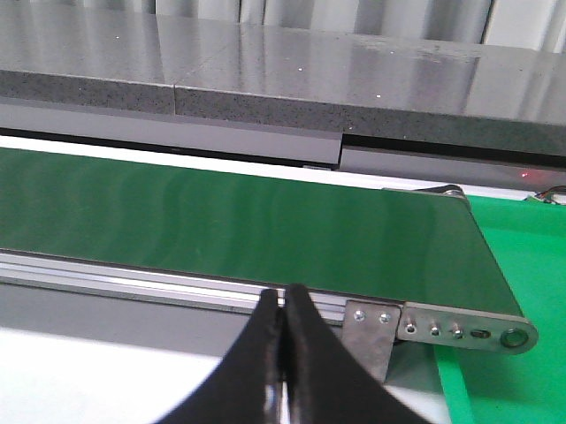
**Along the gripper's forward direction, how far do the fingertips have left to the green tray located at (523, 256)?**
30.4 cm

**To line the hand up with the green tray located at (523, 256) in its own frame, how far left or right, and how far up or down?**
right 24.2 cm; down 13.8 cm

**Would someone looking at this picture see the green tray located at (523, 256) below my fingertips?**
no

